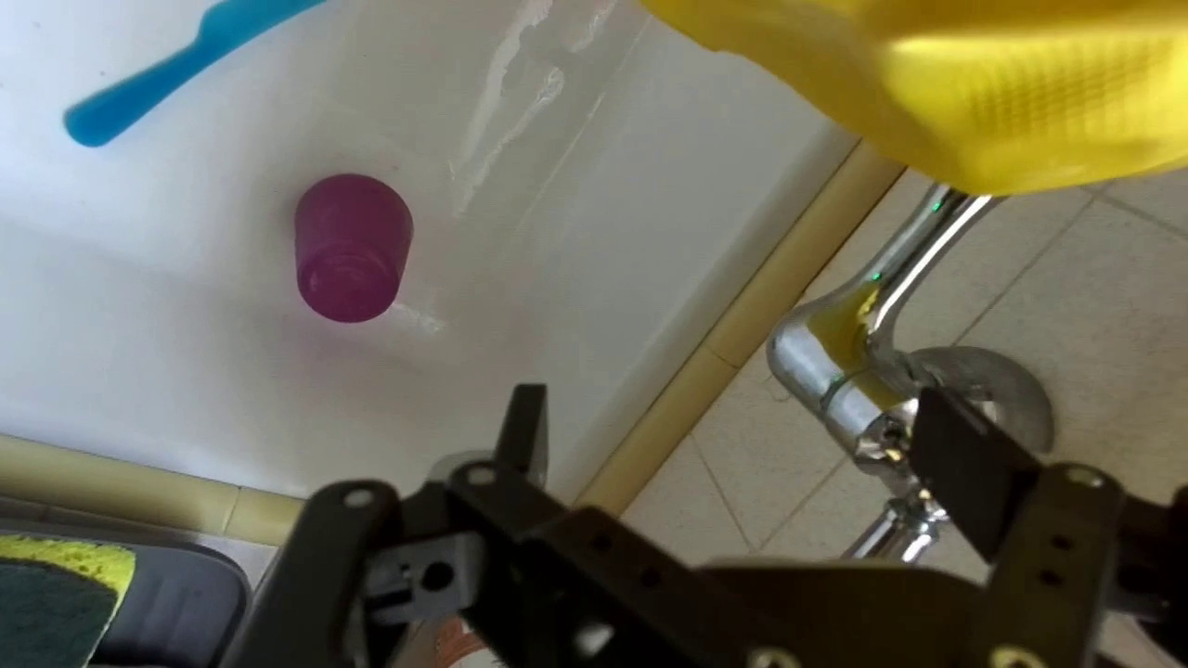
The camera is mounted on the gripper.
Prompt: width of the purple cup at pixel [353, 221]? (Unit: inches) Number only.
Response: 2.6

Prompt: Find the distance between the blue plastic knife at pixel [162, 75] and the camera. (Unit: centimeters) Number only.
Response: 39.7

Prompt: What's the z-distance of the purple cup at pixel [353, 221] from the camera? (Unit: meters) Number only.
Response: 0.420

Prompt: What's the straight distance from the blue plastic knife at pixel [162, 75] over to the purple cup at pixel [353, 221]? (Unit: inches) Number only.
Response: 5.2

